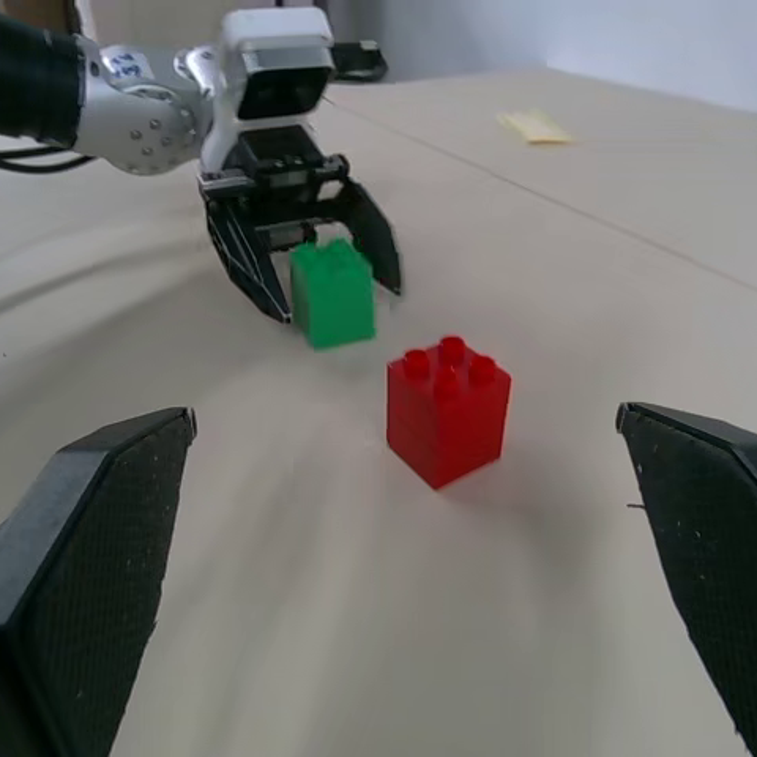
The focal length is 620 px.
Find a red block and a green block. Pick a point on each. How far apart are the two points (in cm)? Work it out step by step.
Red block: pixel (447, 393), depth ≈ 20.2 cm
Green block: pixel (331, 275), depth ≈ 27.3 cm
Offset across the image ≈ 6.6 cm
Depth offset = 27.3 − 20.2 = 7.1 cm
Total distance = √(offset across the image² + depth offset²) = √(6.6² + 7.1²) = 9.7 cm
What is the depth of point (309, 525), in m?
0.204
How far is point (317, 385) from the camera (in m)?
0.268
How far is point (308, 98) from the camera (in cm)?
29.2
